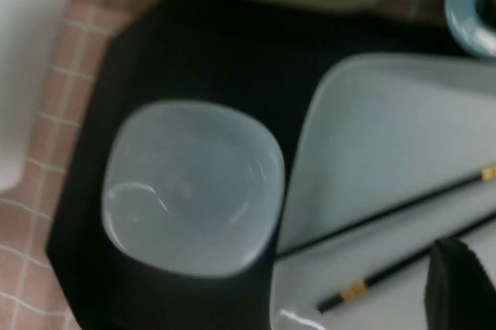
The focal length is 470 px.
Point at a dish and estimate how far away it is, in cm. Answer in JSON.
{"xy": [194, 186], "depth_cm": 35.4}
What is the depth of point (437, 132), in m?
0.317
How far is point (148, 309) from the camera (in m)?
0.372
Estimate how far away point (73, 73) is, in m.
0.376
